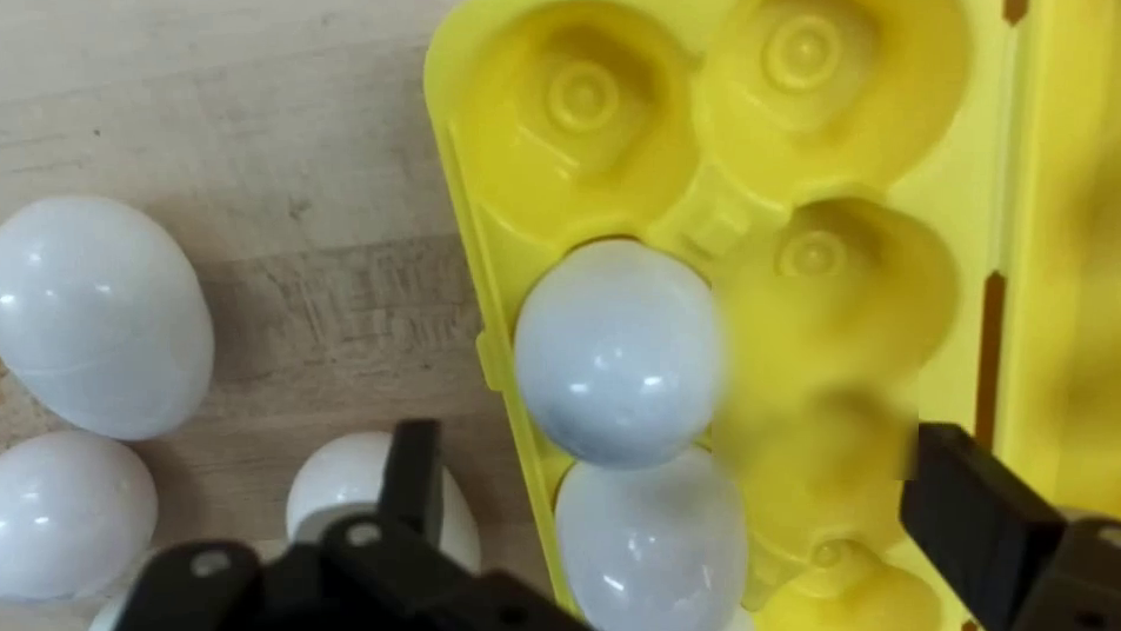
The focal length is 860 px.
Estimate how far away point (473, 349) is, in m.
0.226
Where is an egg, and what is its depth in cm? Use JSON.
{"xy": [654, 545], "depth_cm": 18.6}
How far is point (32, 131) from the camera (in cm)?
20.4
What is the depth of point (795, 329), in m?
0.209
